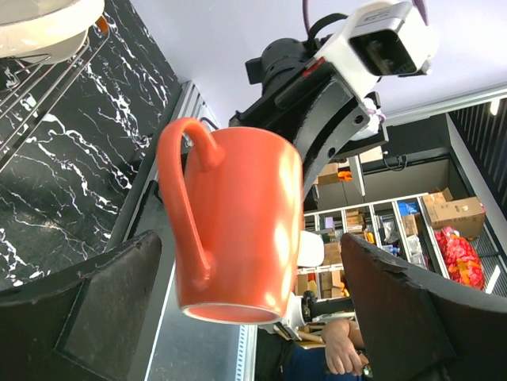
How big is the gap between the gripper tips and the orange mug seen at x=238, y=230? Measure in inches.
0.5
